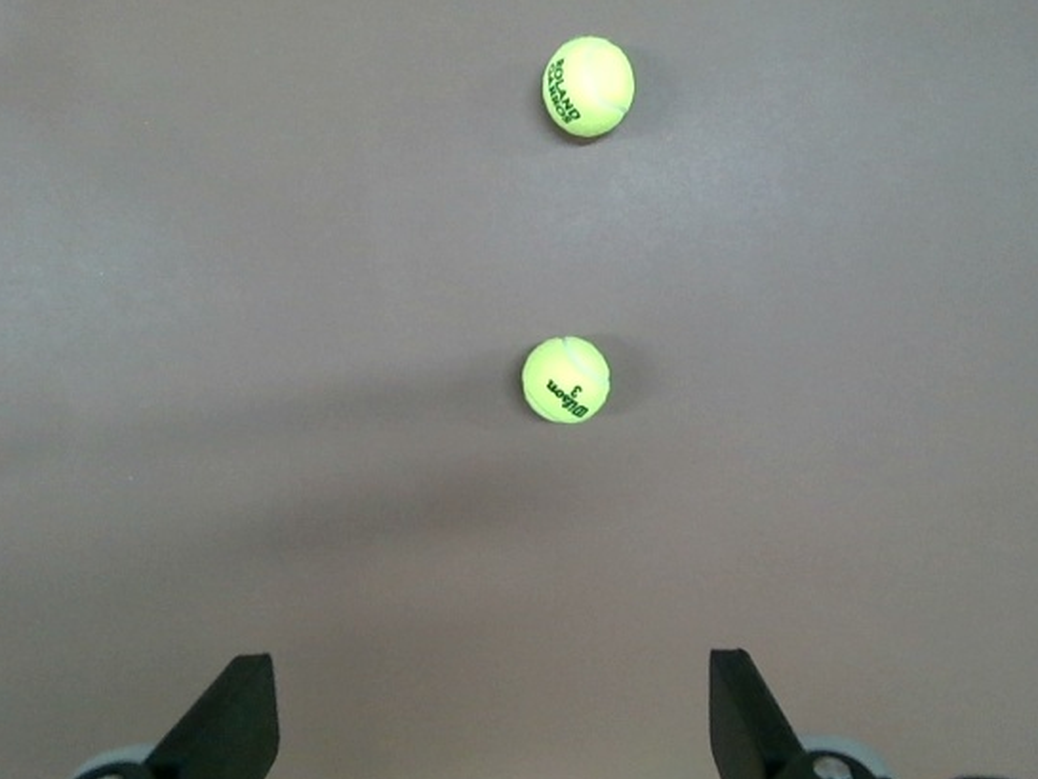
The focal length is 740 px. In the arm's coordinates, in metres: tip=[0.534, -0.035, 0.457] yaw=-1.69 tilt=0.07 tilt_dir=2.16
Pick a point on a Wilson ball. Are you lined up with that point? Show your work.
Wilson ball: at (564, 379)
Going straight down, the gripper lands at: (550, 389)
Gap right in the picture ≈ 0.011 m
Gap up in the picture ≈ 0.007 m
Picture right, in the arm's axes = (cos(yaw), sin(yaw)) = (cos(-1.69), sin(-1.69)) = (-0.119, -0.993)
Picture up, in the arm's axes = (-sin(yaw), cos(yaw)) = (0.993, -0.119)
Move = gap right * picture right + gap up * picture up = 0.011 * (-0.119, -0.993) + 0.007 * (0.993, -0.119) = (0.006, -0.012) m
New position = tip + move = (0.534, -0.035) + (0.006, -0.012) = (0.540, -0.047) m
Distance to move = sqrt(0.006^2 + (-0.012)^2) = 0.013 m
Lined up (within 0.02 m)? 0.013 < 0.02, so yes
